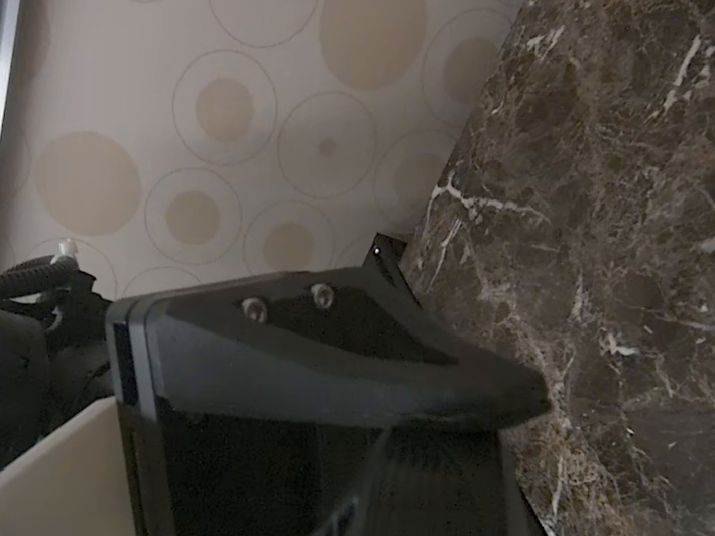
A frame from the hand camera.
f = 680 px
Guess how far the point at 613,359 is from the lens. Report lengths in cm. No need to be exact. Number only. 42
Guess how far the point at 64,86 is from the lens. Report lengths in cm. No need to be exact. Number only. 63
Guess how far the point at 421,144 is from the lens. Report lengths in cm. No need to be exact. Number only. 74
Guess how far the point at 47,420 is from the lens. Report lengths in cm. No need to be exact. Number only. 21
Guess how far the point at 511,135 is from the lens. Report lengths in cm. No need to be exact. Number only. 59
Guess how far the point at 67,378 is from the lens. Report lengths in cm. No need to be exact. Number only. 22
